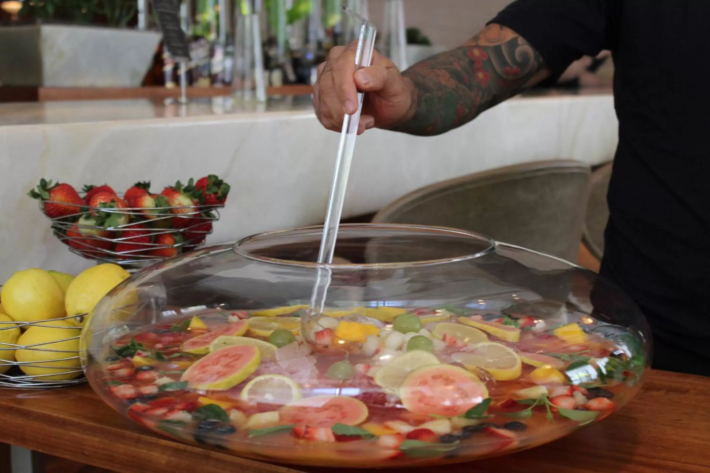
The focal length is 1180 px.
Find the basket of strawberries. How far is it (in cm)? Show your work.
Pixel: (133, 218)
Opposite edges: (47, 217), (218, 217)
Size in the image = 218 - 47 = 171 px
Actual size: about 21.1 cm
Distance from the camera = focal length * actual size / size in the image = 1180 * 21.1 / 171 = 145.6 cm
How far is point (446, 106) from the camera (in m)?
1.662
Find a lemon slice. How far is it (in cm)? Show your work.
Pixel: (243, 340)
Opposite edges: (210, 343), (277, 348)
Size in the image = sqrt((277 - 210)^2 + (348 - 343)^2) = 67 px
Actual size: about 6.1 cm
Distance from the camera = focal length * actual size / size in the image = 1180 * 6.1 / 67 = 107.4 cm
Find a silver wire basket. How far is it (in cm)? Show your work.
Pixel: (142, 251)
Opposite edges: (57, 237), (211, 228)
Size in the image = sqrt((211 - 57)^2 + (237 - 228)^2) = 154 px
Actual size: about 19.2 cm
Distance from the camera = focal length * actual size / size in the image = 1180 * 19.2 / 154 = 147.1 cm
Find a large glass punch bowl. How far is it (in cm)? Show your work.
Pixel: (367, 348)
Opposite edges: (86, 348), (648, 348)
Size in the image = 648 - 86 = 562 px
Actual size: about 51.6 cm
Distance from the camera = focal length * actual size / size in the image = 1180 * 51.6 / 562 = 108.3 cm
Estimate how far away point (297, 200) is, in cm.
203.6
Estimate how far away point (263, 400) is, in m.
1.013
